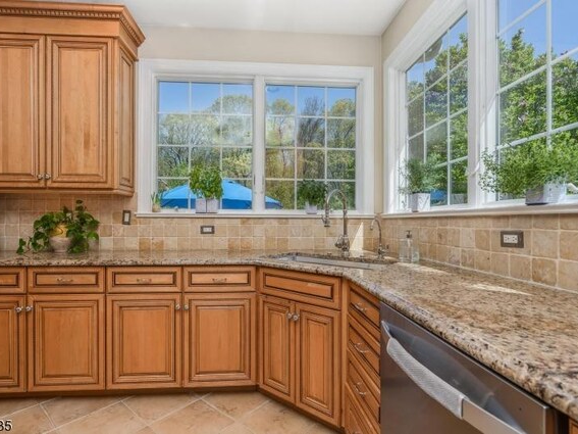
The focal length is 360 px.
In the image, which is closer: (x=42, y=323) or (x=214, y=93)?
(x=42, y=323)

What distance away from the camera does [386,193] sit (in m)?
3.02

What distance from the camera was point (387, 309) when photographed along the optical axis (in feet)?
4.35

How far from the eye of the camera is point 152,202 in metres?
2.93

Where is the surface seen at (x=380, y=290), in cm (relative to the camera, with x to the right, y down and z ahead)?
(35, 28, 139)

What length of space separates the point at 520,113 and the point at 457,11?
0.86m

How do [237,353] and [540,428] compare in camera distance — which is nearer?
[540,428]

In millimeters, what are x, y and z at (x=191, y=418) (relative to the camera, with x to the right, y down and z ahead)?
(-583, 1193, 2141)

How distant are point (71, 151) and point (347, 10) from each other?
88.9 inches

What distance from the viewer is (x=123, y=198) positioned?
9.52 feet

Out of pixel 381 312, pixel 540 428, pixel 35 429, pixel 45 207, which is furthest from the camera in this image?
pixel 45 207

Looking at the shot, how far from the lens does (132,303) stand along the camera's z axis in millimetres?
2306

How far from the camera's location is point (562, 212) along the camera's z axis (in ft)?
4.31

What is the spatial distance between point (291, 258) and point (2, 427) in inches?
78.4

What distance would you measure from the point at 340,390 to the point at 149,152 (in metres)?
2.27

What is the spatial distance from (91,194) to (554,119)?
9.44ft

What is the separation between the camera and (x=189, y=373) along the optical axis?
234 centimetres

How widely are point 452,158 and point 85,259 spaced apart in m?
2.38

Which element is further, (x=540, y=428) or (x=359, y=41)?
(x=359, y=41)

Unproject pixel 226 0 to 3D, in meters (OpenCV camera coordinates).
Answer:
(-0.45, -1.55, 2.59)

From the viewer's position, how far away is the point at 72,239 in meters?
2.70

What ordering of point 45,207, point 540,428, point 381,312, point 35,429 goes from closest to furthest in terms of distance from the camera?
point 540,428, point 381,312, point 35,429, point 45,207

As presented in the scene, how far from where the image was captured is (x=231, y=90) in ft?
10.1
